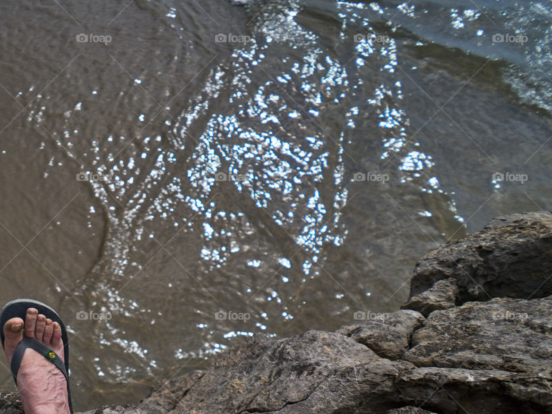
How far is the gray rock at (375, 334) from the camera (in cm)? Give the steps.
Endpoints: (336, 331), (414, 331)
True size ≈ 11.3 cm
Size in the image = 414 − 336 = 78 px
Focal length ≈ 710 px
Depth = focal length × true size / size in the image = 710 × 11.3 / 78 = 102.9 cm
